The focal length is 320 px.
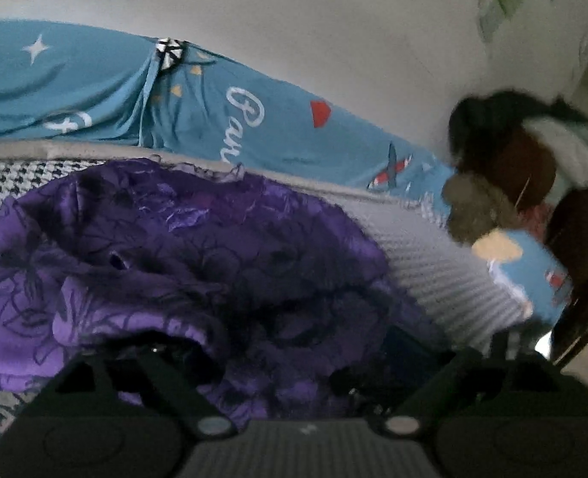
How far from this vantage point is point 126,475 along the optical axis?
0.125 ft

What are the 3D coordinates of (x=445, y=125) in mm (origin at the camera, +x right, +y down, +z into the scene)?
(539, -414, 1008)

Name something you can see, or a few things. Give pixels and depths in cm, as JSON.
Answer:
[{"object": "white wall", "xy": [344, 25], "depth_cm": 58.3}]

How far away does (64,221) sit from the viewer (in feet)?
0.799

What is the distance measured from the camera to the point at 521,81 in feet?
3.561

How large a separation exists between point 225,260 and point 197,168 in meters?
0.194

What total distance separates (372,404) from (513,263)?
2.622 feet

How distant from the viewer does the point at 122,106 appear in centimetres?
37.2

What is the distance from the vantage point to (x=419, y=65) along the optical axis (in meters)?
0.766

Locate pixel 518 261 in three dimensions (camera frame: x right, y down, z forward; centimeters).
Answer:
(64.1, 5.8, 75.4)

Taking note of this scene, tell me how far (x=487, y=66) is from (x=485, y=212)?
24.12 inches

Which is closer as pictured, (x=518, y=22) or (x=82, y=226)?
(x=82, y=226)

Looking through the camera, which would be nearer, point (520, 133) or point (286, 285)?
point (286, 285)

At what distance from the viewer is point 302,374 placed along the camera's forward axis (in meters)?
0.260

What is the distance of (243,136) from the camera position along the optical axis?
0.524 metres

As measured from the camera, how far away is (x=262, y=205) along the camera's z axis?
1.477 ft

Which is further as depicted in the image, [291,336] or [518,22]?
[518,22]

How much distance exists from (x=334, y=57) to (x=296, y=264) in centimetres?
51.3
